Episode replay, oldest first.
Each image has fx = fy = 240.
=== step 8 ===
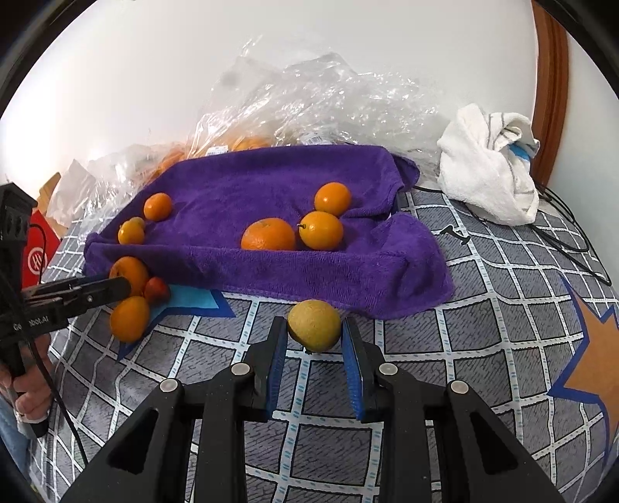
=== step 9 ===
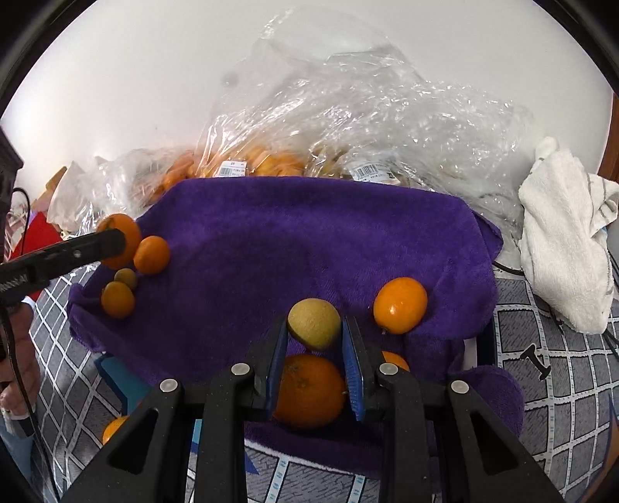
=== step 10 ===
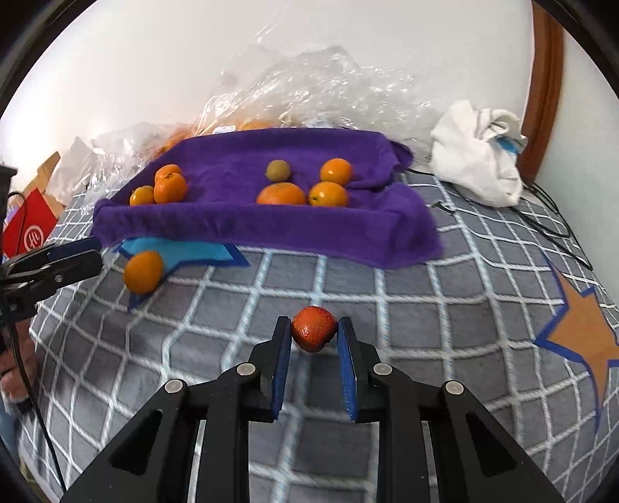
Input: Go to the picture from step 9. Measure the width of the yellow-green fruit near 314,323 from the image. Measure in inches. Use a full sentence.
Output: A gripper closing on the yellow-green fruit near 314,323 needs an opening of about 1.1 inches.
